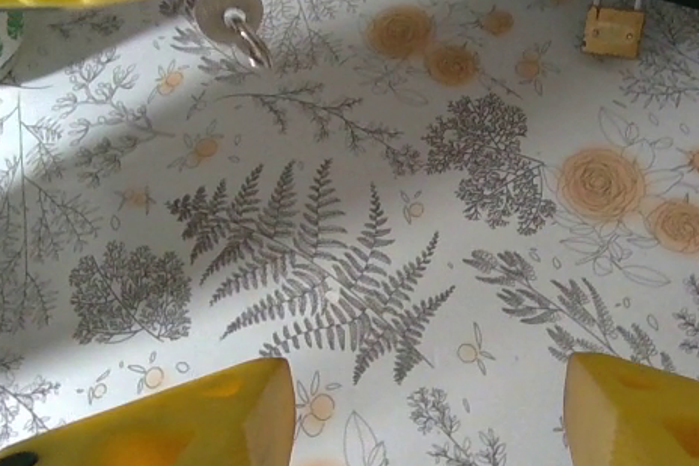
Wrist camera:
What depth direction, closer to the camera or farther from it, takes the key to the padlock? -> farther
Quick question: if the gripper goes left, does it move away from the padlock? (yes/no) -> Yes
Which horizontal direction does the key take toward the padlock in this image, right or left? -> right
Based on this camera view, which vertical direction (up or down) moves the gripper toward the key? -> up
